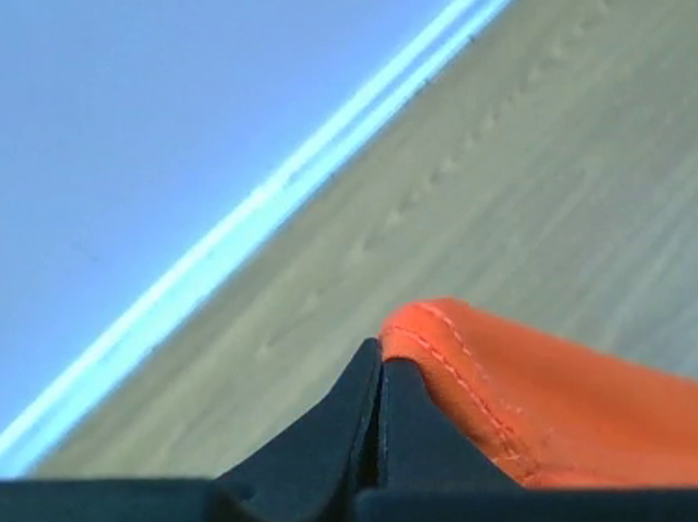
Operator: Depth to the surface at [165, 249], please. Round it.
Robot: 54 cm
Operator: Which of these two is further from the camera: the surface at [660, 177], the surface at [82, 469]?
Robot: the surface at [82, 469]
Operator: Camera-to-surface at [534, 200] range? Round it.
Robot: 45 cm
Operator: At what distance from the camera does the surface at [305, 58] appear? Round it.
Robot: 50 cm
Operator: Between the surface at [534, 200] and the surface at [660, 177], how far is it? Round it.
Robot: 8 cm
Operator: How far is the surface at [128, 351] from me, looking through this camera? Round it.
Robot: 55 cm
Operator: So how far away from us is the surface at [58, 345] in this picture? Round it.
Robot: 54 cm
